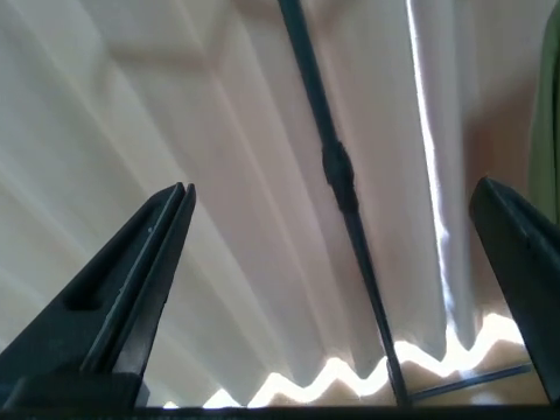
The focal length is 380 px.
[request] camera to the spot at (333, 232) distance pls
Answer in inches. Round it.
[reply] 29 in
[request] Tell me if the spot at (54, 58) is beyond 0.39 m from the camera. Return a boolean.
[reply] true
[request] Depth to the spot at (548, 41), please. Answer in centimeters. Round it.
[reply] 47 cm
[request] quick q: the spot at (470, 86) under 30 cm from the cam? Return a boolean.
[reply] false
